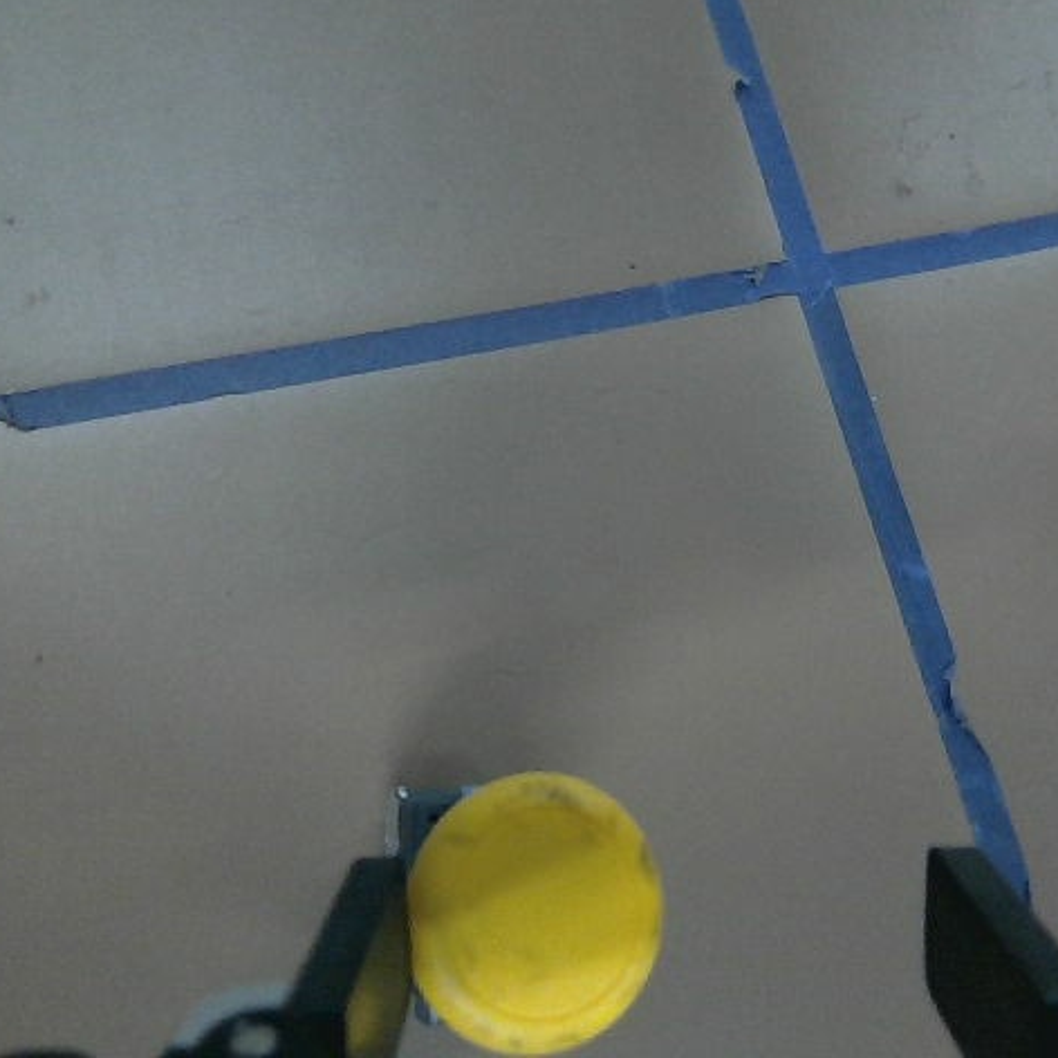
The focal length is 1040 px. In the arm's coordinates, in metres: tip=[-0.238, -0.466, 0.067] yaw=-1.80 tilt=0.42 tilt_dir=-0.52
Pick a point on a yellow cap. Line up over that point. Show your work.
Yellow cap: at (532, 895)
Spot straight below the gripper: (663, 903)
Offset right in the image ≈ -0.021 m
Offset up in the image ≈ 0.002 m
Image right, in the arm's axes = (cos(yaw), sin(yaw)) = (cos(-1.80), sin(-1.80)) = (-0.227, -0.974)
Image up, in the arm's axes = (-sin(yaw), cos(yaw)) = (0.974, -0.227)
Move = offset right × image right + offset up × image up = -0.021 × (-0.227, -0.974) + 0.002 × (0.974, -0.227) = (0.007, 0.020) m
New position = tip + move = (-0.238, -0.466) + (0.007, 0.020) = (-0.231, -0.446) m
Length of the move = √(0.007² + 0.020²) = 0.021 m
Lined up already (within 0.02 m)? 0.021 ≥ 0.02, so no
